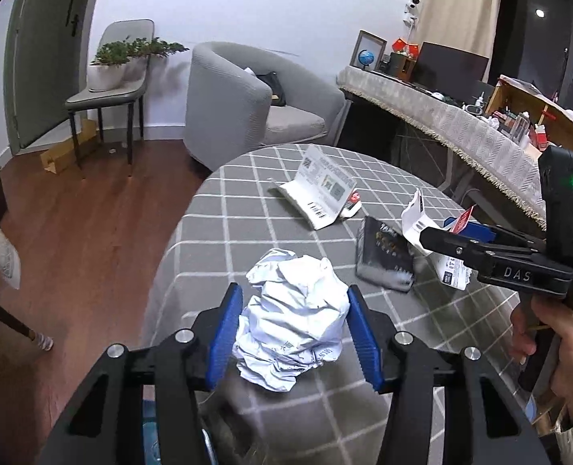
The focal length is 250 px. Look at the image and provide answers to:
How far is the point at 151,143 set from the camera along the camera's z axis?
1324 mm

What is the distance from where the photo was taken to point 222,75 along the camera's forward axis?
0.749 metres

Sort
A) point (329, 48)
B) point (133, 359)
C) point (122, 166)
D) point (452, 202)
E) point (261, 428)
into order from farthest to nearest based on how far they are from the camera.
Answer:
point (329, 48), point (122, 166), point (452, 202), point (261, 428), point (133, 359)

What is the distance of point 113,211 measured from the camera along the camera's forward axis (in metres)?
0.856

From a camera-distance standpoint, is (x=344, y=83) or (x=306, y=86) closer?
(x=306, y=86)

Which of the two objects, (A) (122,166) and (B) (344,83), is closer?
(A) (122,166)

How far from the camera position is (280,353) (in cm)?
10.0

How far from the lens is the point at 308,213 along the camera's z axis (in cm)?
25.0

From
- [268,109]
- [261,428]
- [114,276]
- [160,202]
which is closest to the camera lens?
[261,428]

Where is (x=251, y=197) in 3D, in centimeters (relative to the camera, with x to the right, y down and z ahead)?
(-3.6, -3.6, 25.1)

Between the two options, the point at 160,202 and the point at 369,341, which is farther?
the point at 160,202

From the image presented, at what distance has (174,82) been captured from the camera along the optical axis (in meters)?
1.185

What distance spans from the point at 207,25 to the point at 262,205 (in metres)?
1.459

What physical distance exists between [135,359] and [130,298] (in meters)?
0.726

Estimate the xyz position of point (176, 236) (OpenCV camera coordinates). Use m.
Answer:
(-0.091, 0.003, 0.190)

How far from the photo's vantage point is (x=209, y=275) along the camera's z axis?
16.9cm

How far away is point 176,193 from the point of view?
103.5 cm

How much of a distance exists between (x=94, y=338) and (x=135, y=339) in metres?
0.137

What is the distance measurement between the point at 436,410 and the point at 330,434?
0.084 m

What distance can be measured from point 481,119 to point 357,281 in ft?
3.301

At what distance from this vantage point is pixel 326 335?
0.329ft

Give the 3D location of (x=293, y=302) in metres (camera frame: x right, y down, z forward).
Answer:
(0.003, 0.030, 0.104)

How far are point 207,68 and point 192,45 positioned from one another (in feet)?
1.912
